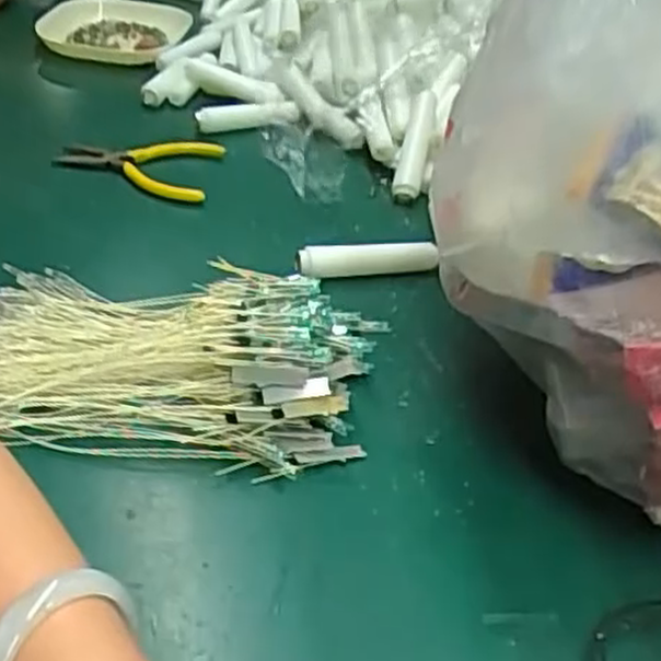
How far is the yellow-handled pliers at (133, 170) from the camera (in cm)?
63.5
